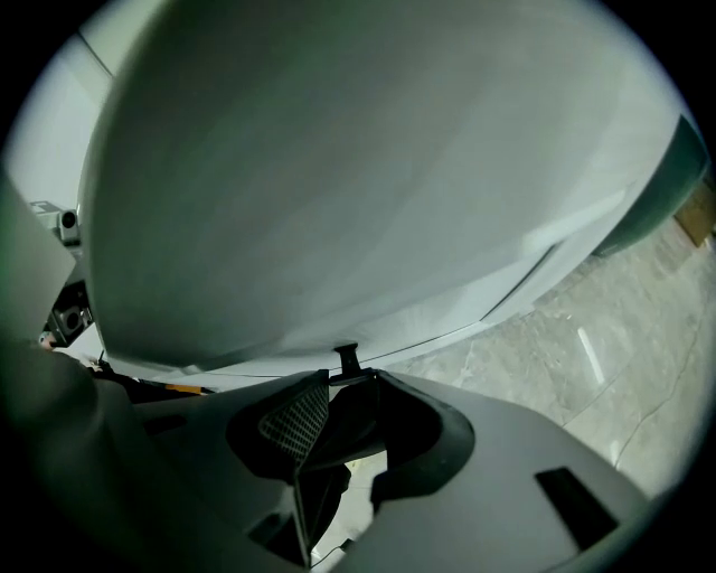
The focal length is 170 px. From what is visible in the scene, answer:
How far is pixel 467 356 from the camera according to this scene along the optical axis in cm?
48.2

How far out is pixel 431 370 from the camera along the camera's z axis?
516 millimetres

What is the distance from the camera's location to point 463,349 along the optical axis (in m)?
0.495

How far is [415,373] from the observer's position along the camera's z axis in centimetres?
53.1

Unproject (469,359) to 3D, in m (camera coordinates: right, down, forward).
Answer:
(0.367, 0.240, 0.474)

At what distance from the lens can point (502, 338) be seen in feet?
1.462

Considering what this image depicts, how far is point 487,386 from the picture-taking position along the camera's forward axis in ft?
1.370

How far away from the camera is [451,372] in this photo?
48.8 cm

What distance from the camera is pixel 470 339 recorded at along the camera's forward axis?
0.497 meters

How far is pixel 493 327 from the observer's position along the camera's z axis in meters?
0.472
